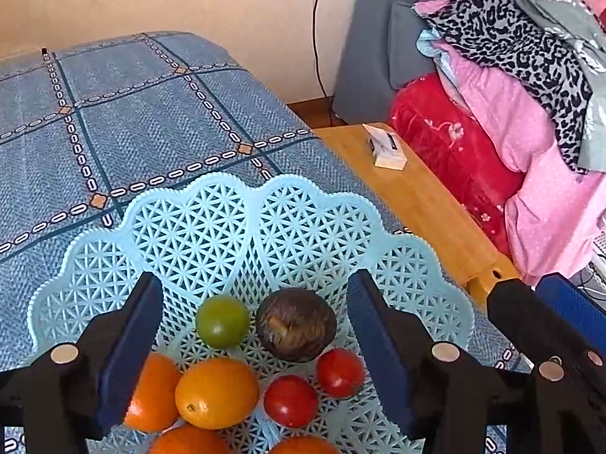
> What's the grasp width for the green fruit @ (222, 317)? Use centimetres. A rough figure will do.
3 centimetres
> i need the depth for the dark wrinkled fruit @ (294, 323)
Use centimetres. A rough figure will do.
19 centimetres
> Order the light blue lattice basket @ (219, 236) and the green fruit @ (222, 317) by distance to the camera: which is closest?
the green fruit
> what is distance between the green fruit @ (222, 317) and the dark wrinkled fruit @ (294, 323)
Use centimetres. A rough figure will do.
4 centimetres
